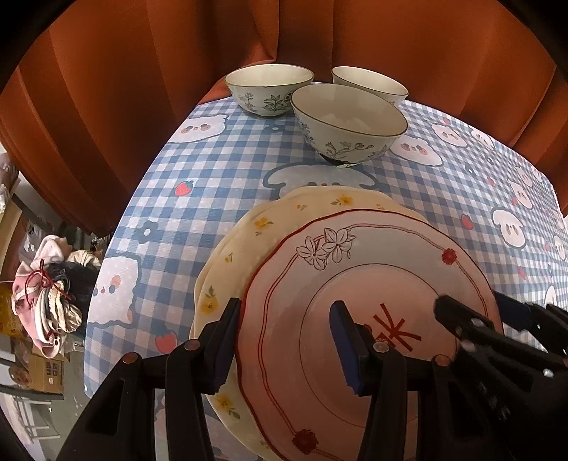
(1) Which is more close to camera, the red plate @ (369, 319) or the spot at (170, 286)?
Solution: The red plate @ (369, 319)
(2) How far off is the yellow plate @ (248, 248) from whoever took this picture?
Solution: 14.1 centimeters
(3) Estimate the camera's range to the spot at (308, 413).
Solution: 9.5 centimeters
(4) The spot at (401, 258) is how far from the camera?
Solution: 14.4 centimeters
